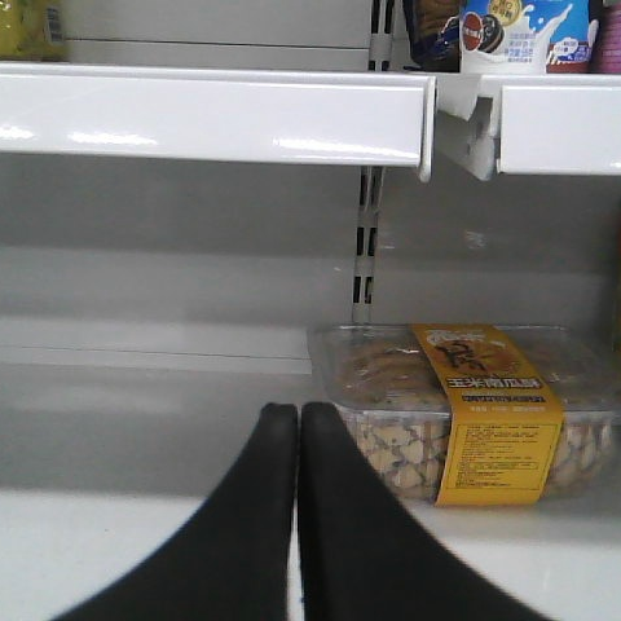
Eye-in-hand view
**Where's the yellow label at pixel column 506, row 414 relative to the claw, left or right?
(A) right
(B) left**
A

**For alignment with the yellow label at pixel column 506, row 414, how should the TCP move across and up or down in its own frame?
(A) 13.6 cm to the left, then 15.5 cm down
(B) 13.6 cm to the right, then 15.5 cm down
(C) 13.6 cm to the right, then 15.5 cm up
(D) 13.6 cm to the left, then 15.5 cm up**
B

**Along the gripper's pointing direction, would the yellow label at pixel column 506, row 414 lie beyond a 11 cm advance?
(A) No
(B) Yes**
B

